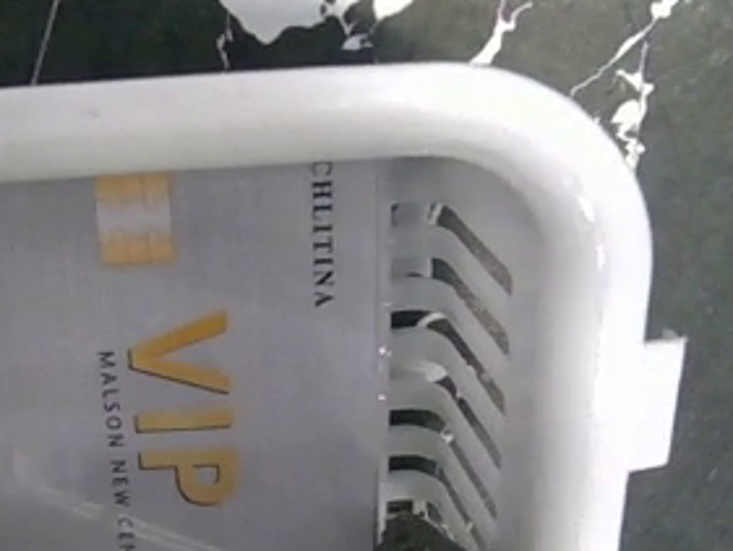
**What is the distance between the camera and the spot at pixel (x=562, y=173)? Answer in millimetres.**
About 108 millimetres.

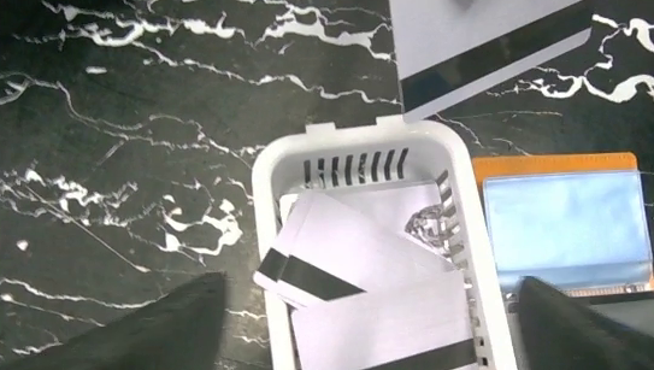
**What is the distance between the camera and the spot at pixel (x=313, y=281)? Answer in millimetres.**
About 240 millimetres.

